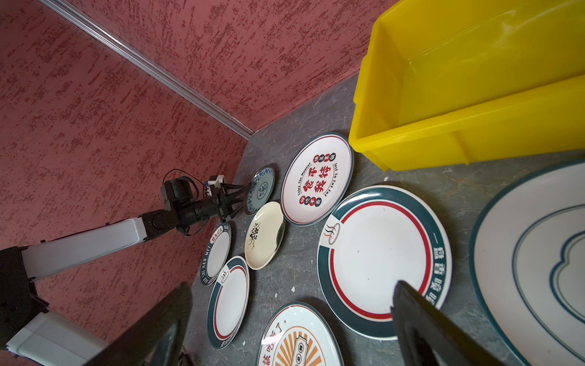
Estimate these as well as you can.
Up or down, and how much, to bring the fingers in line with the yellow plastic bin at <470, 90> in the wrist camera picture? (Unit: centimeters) up by 6.3 cm
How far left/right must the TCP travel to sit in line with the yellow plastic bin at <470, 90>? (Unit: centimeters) right by 24.4 cm
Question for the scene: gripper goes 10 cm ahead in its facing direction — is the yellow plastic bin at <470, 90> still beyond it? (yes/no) yes
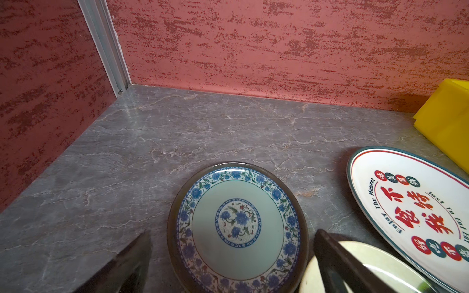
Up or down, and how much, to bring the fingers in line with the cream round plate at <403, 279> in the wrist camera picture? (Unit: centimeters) down by 9.6 cm
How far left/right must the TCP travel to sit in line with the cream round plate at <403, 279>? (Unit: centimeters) right by 17.0 cm
